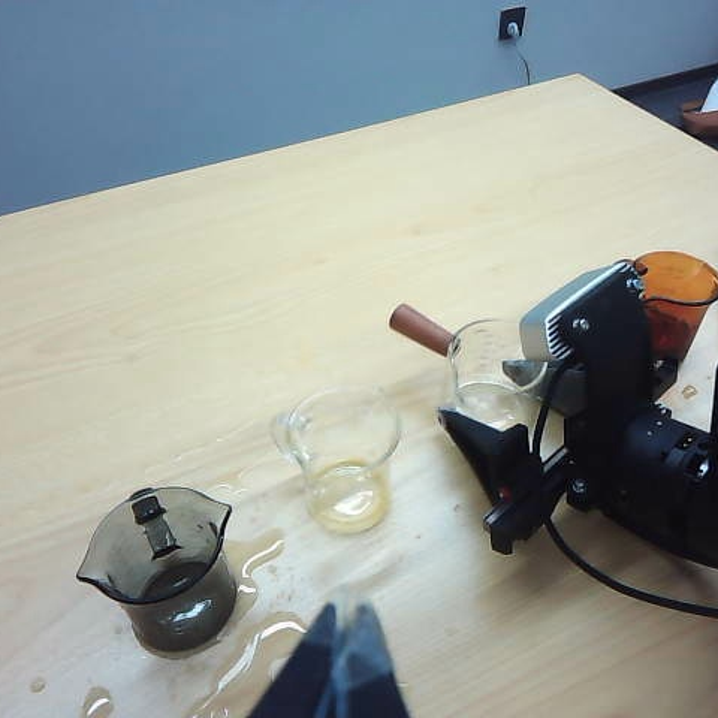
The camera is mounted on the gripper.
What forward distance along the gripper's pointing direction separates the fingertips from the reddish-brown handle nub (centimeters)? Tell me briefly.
That'd be 32.6 centimetres.
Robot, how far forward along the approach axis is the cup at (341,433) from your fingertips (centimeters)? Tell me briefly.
Looks like 29.0 centimetres.
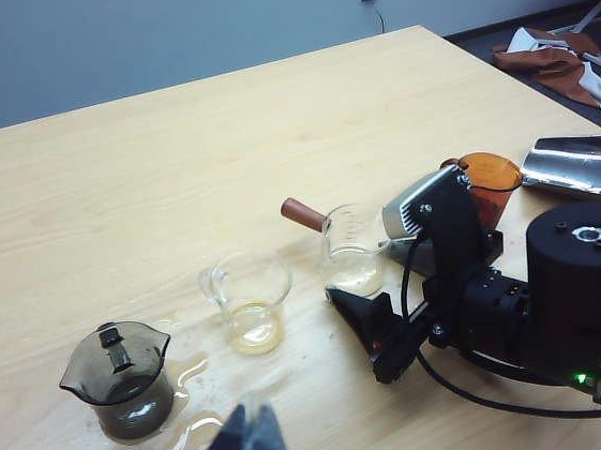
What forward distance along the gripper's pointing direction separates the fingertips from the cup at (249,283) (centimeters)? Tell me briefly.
That'd be 28.9 centimetres.
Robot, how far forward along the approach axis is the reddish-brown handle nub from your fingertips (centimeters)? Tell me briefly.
Looks like 32.5 centimetres.
